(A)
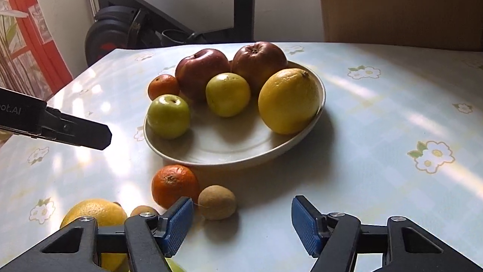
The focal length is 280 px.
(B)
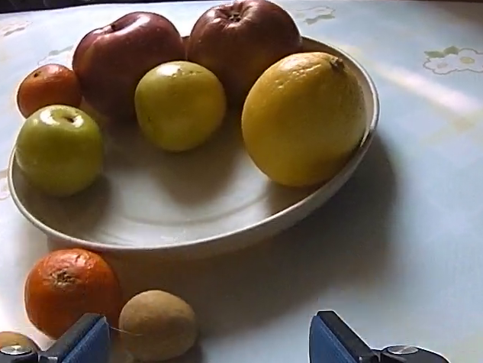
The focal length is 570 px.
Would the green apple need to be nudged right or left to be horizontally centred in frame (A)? Right.
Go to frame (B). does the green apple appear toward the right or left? Left.
